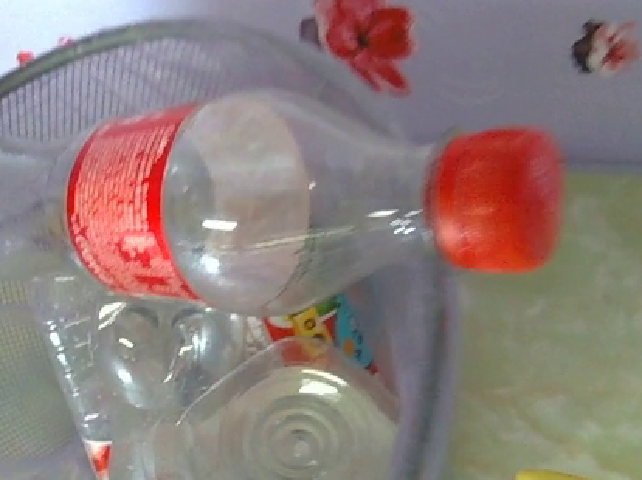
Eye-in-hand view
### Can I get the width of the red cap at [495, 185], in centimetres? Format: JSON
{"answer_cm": 2.7}

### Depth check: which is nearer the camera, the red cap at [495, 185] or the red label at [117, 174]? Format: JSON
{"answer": "red cap"}

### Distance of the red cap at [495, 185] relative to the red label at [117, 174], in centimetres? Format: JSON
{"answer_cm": 9.8}

